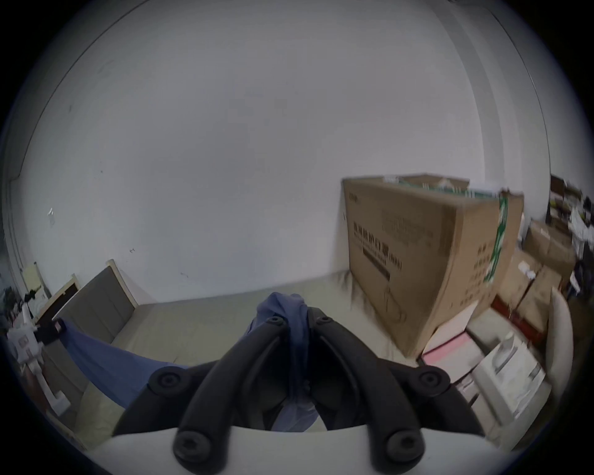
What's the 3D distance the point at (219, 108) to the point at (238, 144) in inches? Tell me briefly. Just about 8.3 inches.
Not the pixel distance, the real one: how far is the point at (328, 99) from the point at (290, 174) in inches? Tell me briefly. Roughly 16.2 inches in a straight line.
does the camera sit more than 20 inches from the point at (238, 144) yep
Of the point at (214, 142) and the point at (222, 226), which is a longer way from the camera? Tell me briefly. I think the point at (222, 226).
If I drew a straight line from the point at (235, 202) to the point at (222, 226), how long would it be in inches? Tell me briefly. 5.5 inches
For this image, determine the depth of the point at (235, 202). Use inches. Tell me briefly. Depth: 30.1 inches.
